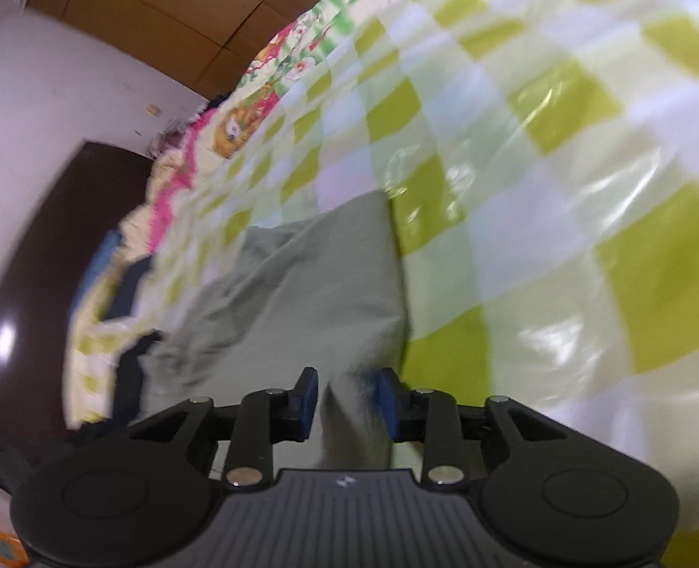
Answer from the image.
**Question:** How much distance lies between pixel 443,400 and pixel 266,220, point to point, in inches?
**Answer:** ~11.0 in

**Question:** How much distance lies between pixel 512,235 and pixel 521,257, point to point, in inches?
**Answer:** ~0.5 in

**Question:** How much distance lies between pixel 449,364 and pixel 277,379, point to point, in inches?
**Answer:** ~3.9 in

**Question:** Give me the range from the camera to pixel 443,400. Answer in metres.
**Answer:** ~0.090 m

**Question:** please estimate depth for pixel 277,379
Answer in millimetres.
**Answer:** ~189 mm

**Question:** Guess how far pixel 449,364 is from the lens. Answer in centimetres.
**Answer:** ~14.1 cm

